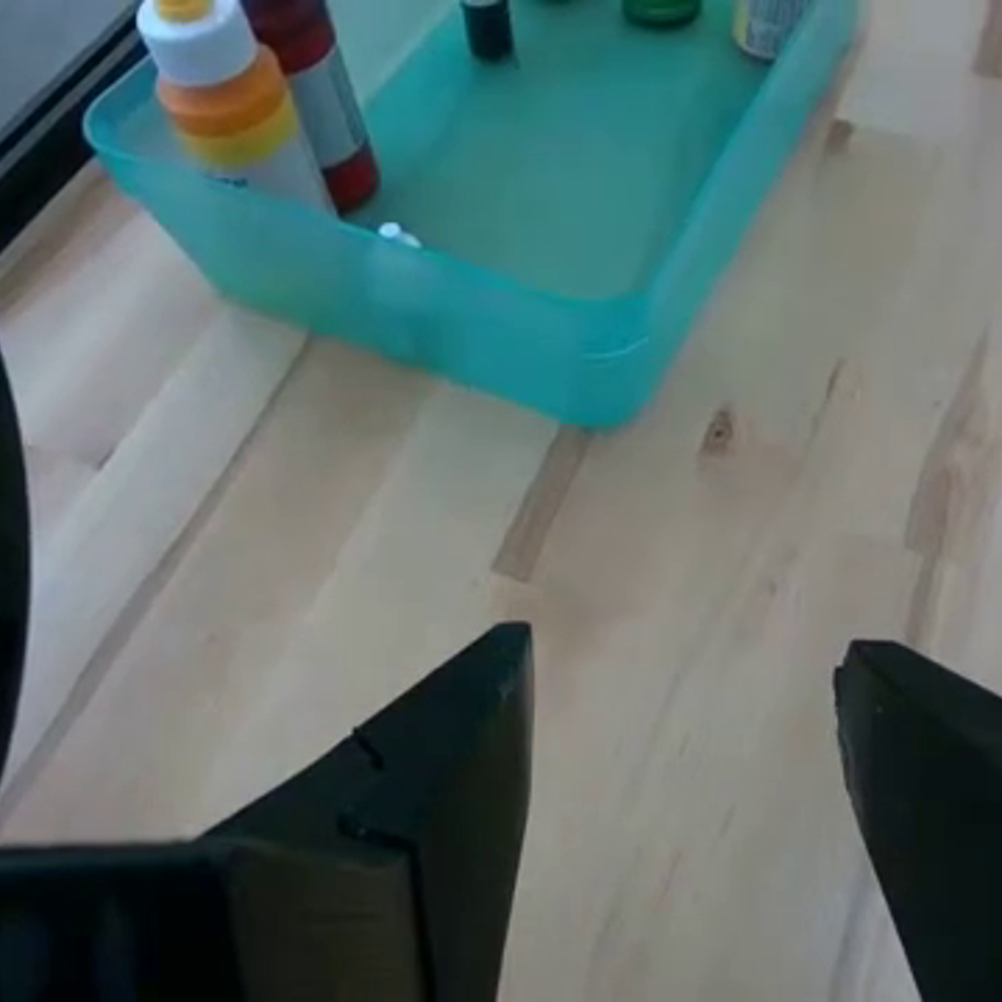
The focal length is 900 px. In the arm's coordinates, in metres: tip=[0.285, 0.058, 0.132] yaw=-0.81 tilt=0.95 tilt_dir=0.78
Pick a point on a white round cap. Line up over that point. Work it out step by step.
White round cap: at (204, 51)
Where the gripper would land: (668, 888)
Offset right in the image ≈ -0.118 m
Offset up in the image ≈ 0.187 m
Image right, in the arm's axes = (cos(yaw), sin(yaw)) = (cos(-0.81), sin(-0.81)) = (0.689, -0.724)
Image up, in the arm's axes = (-sin(yaw), cos(yaw)) = (0.724, 0.689)
Move = offset right × image right + offset up × image up = -0.118 × (0.689, -0.724) + 0.187 × (0.724, 0.689) = (0.054, 0.214) m
Goal = tip + move = (0.285, 0.058) + (0.054, 0.214) = (0.339, 0.272) m
Distance to move = √(0.054² + 0.214²) = 0.221 m
Already lined up (within 0.02 m)? 0.221 ≥ 0.02, so no
